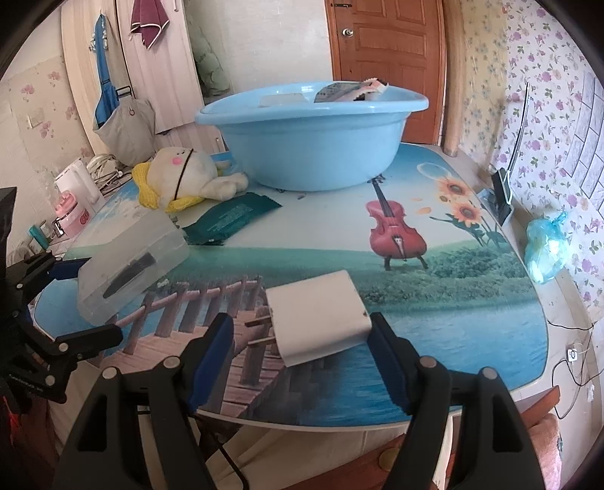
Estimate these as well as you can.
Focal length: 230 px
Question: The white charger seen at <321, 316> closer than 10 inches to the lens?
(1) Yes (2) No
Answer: (1) Yes

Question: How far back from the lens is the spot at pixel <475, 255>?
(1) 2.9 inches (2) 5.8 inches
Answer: (2) 5.8 inches

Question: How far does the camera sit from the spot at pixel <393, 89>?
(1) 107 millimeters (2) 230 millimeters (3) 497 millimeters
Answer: (2) 230 millimeters

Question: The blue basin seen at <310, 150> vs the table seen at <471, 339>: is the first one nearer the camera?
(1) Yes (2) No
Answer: (2) No

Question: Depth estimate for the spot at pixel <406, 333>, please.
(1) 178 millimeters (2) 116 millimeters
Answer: (2) 116 millimeters

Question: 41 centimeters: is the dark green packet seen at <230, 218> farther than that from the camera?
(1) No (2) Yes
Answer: (1) No

